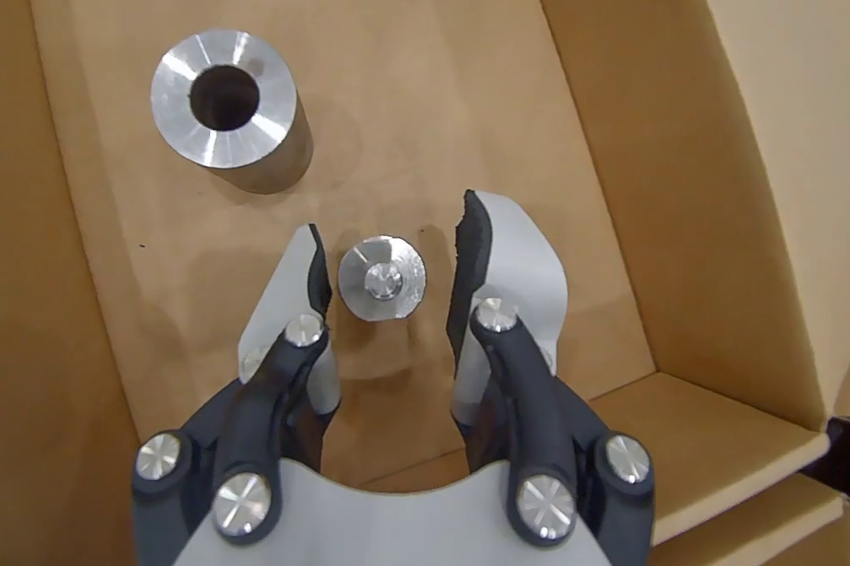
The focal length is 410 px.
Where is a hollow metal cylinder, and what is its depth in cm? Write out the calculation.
Pixel: (225, 96)
Opposite edges: (205, 166), (270, 47)
Span in the image = √((270 - 205)² + (166 - 47)²) = 136 px
Physical span ≈ 3.6 cm
Depth = focal length · physical span / span in the image = 410 · 3.6 / 136 = 10.9 cm
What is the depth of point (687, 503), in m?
0.099
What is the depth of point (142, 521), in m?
0.061
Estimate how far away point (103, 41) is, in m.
0.151
